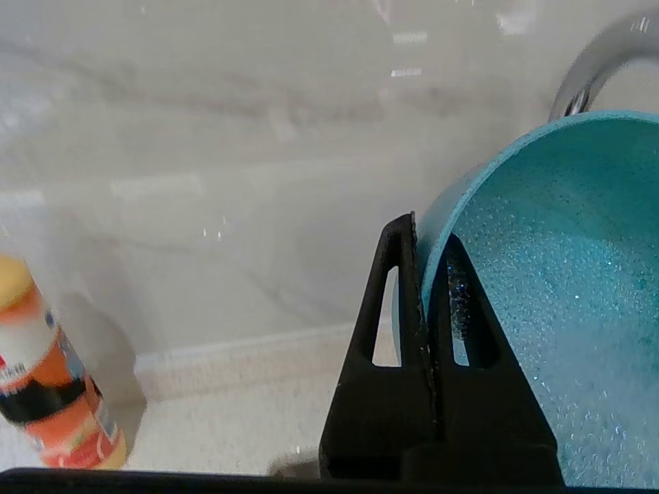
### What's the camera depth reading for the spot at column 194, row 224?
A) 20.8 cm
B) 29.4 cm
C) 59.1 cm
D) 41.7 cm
D

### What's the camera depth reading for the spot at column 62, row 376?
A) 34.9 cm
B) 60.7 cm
A

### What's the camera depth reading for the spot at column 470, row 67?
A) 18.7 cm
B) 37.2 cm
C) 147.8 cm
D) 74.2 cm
B

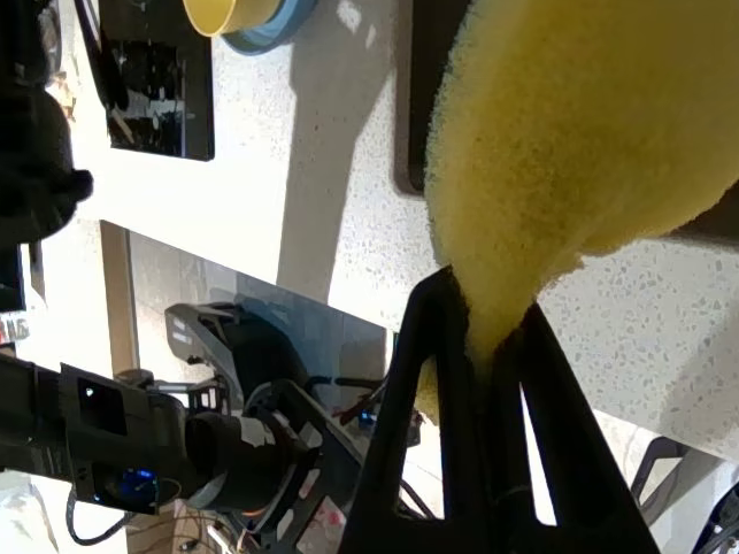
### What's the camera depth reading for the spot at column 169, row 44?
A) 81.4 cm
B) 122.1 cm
A

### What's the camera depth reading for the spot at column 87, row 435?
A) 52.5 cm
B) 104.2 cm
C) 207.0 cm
A

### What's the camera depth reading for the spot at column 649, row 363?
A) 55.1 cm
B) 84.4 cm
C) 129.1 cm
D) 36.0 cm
D

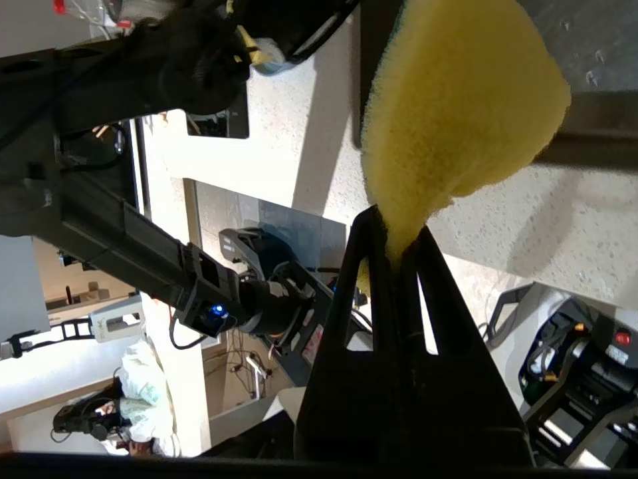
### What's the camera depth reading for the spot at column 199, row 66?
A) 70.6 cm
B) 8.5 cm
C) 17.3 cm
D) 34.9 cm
D

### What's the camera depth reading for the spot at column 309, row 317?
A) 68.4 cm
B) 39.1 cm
A

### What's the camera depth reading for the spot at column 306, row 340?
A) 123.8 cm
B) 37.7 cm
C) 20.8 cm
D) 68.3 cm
D

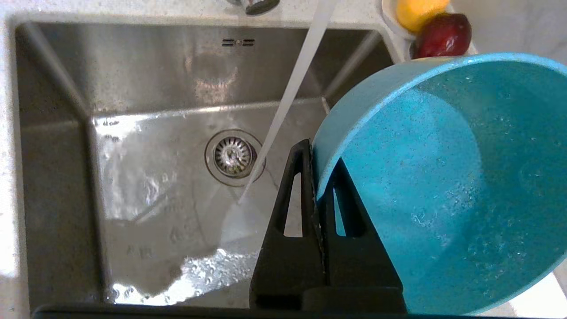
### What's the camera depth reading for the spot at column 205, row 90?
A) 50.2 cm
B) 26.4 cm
A

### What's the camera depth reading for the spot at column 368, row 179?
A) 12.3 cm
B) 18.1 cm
B

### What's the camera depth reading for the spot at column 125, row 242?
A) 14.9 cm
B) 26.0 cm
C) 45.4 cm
C

